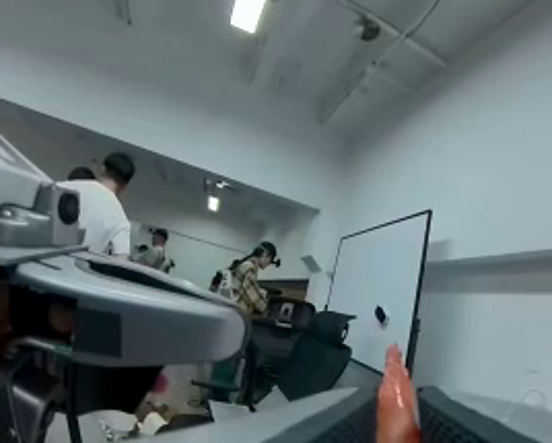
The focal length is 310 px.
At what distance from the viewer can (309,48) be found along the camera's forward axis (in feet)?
8.609

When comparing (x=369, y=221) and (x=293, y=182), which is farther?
(x=293, y=182)

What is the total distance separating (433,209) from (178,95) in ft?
8.894

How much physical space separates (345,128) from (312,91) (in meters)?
0.547

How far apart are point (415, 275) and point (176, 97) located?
286.5cm

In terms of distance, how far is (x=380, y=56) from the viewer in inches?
81.61

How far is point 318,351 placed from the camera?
1.435m

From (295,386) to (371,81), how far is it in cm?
238.6

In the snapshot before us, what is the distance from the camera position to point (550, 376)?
769 millimetres

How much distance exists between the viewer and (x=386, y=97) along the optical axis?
103.98 inches

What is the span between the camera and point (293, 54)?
9.127 feet

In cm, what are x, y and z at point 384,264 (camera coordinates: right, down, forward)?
(60.6, 25.0, 170.4)

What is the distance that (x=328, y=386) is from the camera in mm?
1200

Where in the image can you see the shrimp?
(394,431)

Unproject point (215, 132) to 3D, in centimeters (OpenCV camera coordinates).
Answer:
(-62.2, -86.8, 320.9)

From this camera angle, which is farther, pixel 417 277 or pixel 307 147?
pixel 307 147

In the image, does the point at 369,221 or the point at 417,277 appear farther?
the point at 369,221

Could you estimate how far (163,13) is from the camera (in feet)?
9.691
